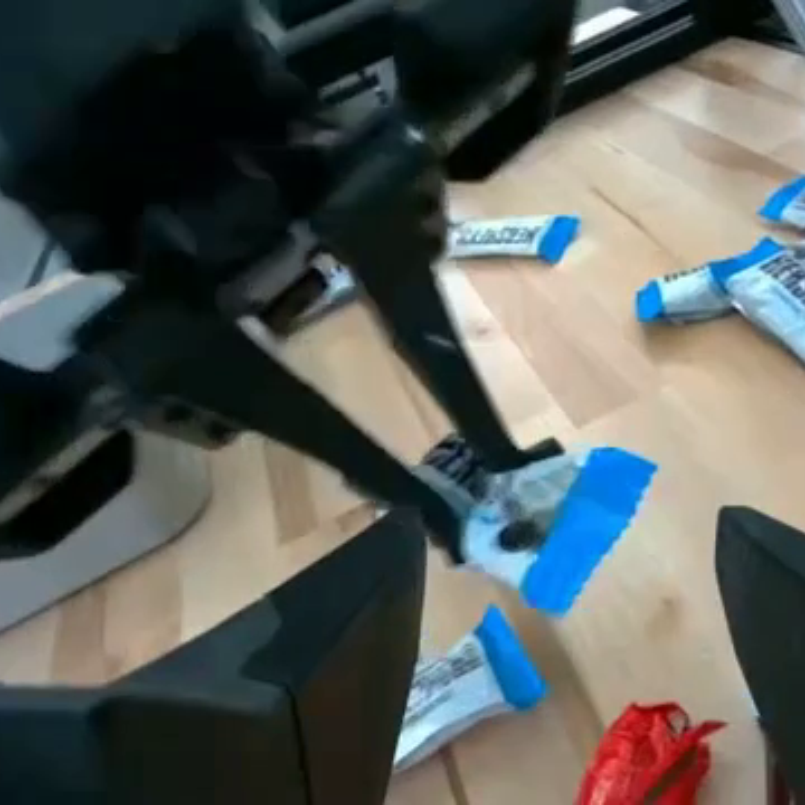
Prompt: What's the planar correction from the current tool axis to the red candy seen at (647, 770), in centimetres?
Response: The in-plane displacement from the gripper axis to the red candy seen at (647, 770) amounts to 2.4 cm to the right and 8.6 cm down.

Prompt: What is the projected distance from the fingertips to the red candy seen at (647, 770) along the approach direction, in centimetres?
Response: 3.8 cm more.

